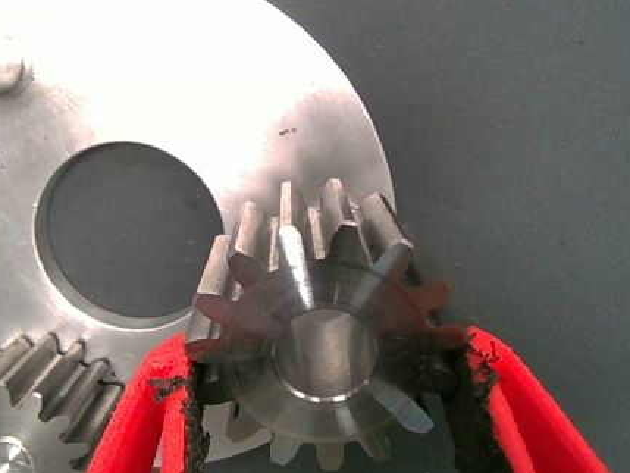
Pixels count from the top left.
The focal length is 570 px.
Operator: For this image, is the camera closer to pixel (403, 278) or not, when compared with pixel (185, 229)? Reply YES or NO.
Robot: YES
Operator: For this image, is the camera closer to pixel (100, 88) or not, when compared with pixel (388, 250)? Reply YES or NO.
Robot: NO
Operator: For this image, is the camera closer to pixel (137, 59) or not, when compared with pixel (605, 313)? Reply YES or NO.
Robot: YES
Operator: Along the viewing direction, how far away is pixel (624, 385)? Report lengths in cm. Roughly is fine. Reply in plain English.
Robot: Roughly 16 centimeters.
